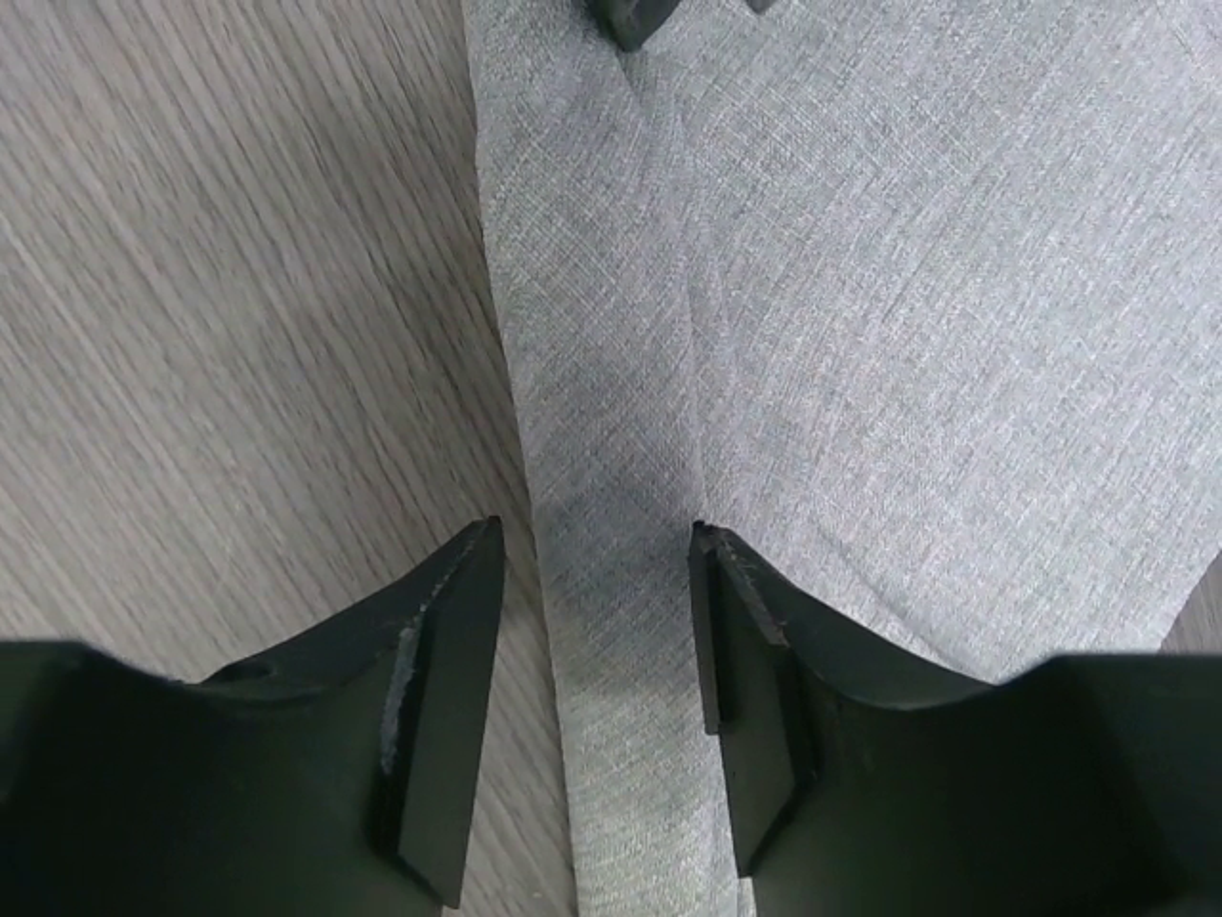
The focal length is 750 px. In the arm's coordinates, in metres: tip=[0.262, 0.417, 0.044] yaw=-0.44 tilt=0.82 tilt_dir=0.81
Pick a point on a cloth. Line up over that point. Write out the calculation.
Cloth: pixel (860, 276)
Spot straight below the gripper: (572, 528)
Offset right in the image ~ 0.076 m
Offset up in the image ~ 0.060 m
Image right, in the arm's axes = (cos(yaw), sin(yaw)) = (cos(-0.44), sin(-0.44)) = (0.905, -0.426)
Image up, in the arm's axes = (-sin(yaw), cos(yaw)) = (0.426, 0.905)
Move = offset right * image right + offset up * image up = 0.076 * (0.905, -0.426) + 0.060 * (0.426, 0.905) = (0.094, 0.022) m
Goal = tip + move = (0.262, 0.417) + (0.094, 0.022) = (0.356, 0.439) m
Length of the move = sqrt(0.094**2 + 0.022**2) = 0.097 m
Lined up already (within 0.02 m)? 0.097 >= 0.02, so no
